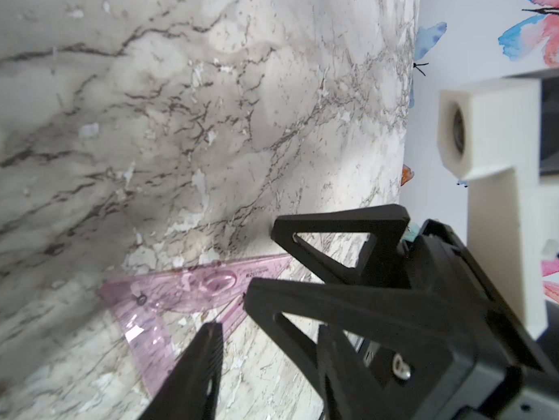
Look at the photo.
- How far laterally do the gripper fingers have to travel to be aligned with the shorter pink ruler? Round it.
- 3 cm to the left
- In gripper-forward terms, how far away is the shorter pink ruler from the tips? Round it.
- 3 cm
